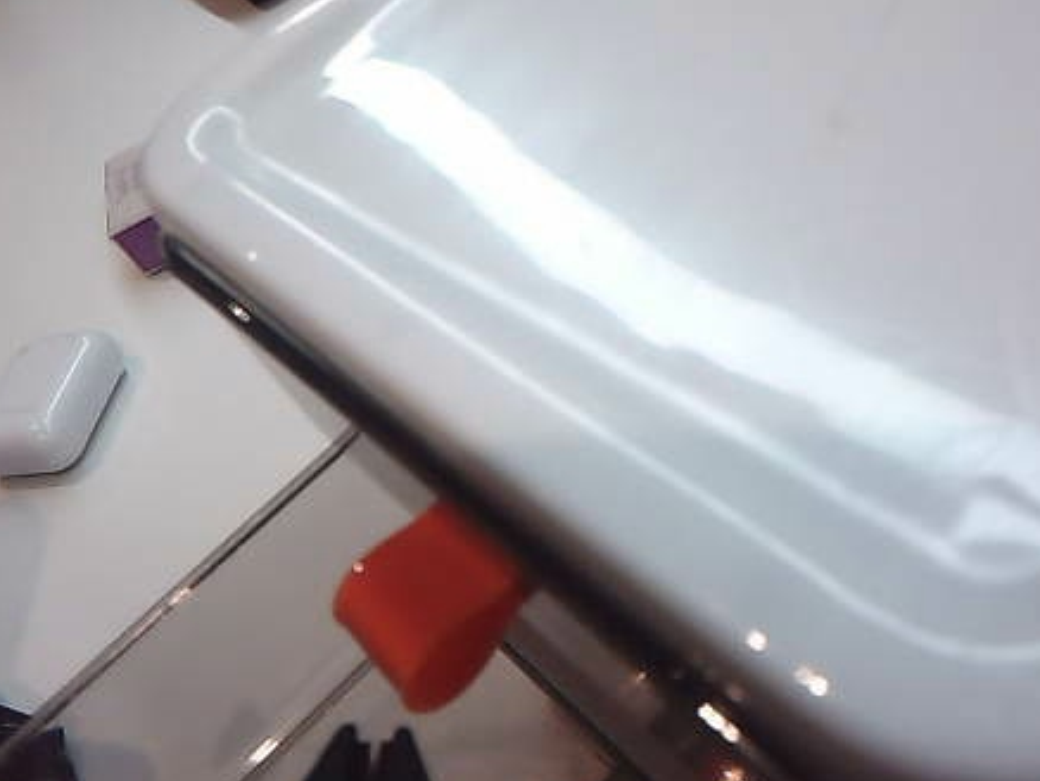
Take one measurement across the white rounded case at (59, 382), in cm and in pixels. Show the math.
Actual span ≈ 5.7 cm
Edge pixels: (5, 478), (90, 330)
Span in the image = √((90 − 5)² + (478 − 330)²) = 171 px
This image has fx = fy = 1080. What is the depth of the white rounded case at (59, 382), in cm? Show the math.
Depth = focal length × actual span ÷ span in the image = 1080 × 5.7 ÷ 171 = 36.0 cm
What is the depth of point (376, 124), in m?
0.121
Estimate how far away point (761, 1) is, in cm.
11.0
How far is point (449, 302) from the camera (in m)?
0.097
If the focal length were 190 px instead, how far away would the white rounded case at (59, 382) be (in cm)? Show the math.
Depth = focal length × actual span ÷ span in the image = 190 × 5.7 ÷ 171 = 6.3 cm
